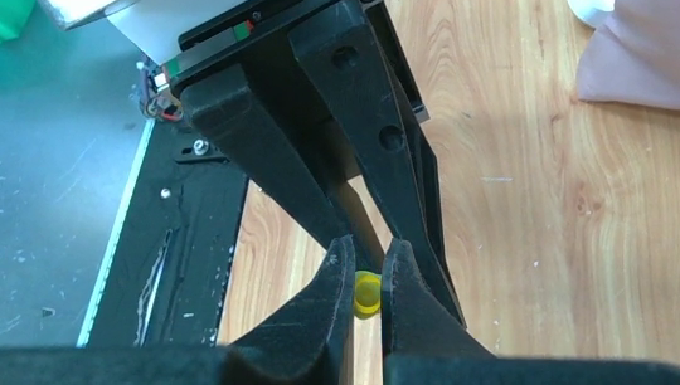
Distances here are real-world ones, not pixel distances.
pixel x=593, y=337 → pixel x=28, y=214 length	521 millimeters
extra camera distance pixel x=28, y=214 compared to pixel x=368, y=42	410 millimeters
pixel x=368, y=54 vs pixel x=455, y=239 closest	pixel x=368, y=54
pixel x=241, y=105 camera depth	156 millimeters
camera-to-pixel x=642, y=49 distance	315 millimeters
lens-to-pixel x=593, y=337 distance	319 millimeters
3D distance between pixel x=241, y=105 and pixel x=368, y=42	40 millimeters
